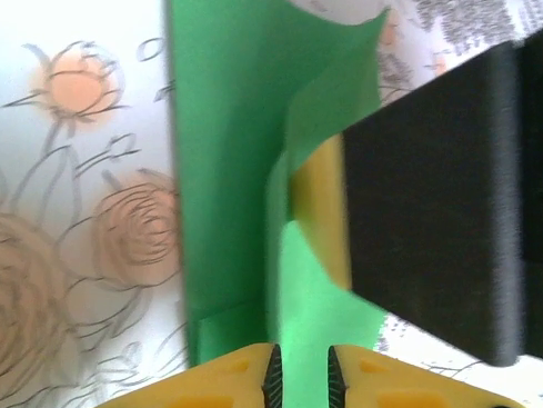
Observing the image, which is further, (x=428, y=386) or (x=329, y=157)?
(x=329, y=157)

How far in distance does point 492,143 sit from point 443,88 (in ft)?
0.045

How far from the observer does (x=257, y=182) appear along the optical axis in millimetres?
136

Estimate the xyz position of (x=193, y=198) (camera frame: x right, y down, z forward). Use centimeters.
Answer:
(-2.1, -0.2, 12.2)

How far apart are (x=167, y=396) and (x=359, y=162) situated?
0.057 metres

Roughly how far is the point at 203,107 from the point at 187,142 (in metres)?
0.012

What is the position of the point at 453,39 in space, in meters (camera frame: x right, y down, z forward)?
(0.100, -0.091, 0.232)

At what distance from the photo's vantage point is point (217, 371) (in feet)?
0.254

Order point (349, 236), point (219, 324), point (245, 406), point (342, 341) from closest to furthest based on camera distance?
1. point (245, 406)
2. point (349, 236)
3. point (219, 324)
4. point (342, 341)

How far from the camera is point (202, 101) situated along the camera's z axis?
0.414 ft

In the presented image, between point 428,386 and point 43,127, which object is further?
point 43,127

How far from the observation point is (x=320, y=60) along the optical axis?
6.28 inches

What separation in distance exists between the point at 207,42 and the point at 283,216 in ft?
0.183

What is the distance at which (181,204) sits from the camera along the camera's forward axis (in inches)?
4.70

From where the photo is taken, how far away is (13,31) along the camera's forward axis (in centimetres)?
9.7

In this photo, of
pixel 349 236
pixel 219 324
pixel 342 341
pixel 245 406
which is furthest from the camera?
pixel 342 341

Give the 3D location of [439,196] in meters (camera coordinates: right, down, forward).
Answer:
(0.032, -0.001, 0.080)

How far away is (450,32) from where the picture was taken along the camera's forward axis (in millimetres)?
231

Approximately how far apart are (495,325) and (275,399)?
0.044 metres

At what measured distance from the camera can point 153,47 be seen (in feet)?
0.387

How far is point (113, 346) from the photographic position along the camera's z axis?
0.105 meters

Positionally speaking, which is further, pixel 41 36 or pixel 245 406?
pixel 41 36

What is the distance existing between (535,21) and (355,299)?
30.4cm
